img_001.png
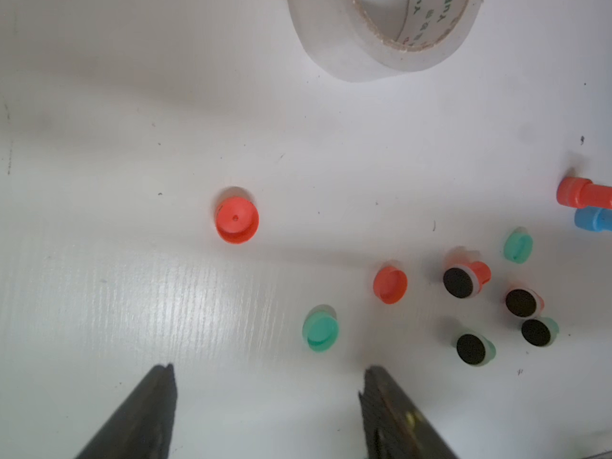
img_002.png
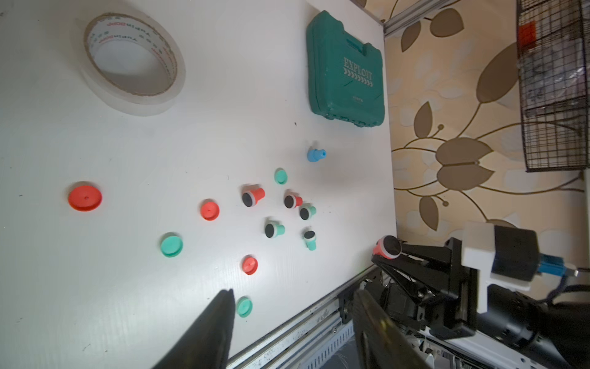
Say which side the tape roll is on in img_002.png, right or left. Left
